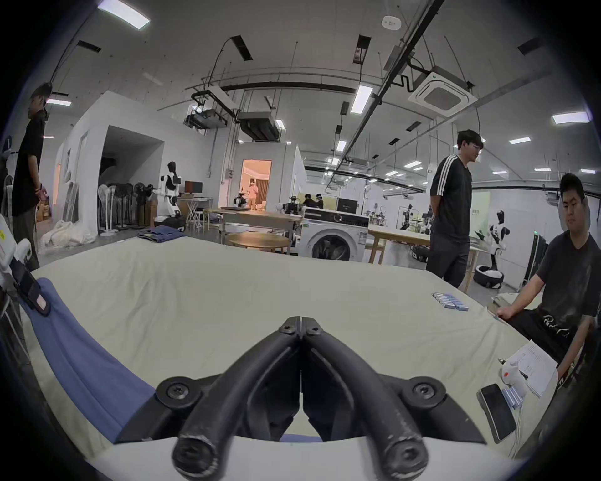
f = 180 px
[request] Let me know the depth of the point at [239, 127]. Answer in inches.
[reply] 224.6 in.
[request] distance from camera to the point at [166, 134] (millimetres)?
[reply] 3381 mm.
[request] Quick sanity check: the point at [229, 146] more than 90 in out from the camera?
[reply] Yes.
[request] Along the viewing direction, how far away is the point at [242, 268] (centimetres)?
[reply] 72.9 cm.
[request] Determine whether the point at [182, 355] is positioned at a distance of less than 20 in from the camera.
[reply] Yes.
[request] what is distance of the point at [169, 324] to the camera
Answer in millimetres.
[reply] 305 mm.
